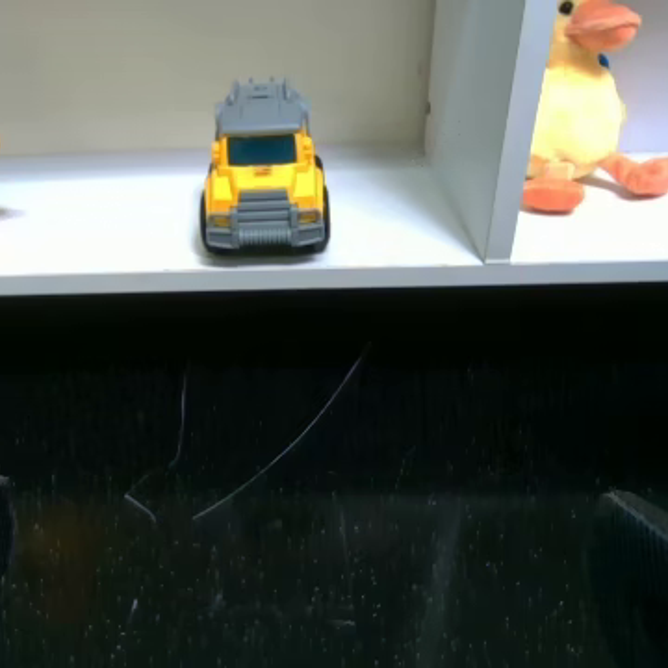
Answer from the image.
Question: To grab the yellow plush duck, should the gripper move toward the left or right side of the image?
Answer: right

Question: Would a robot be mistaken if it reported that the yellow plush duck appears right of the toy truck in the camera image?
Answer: no

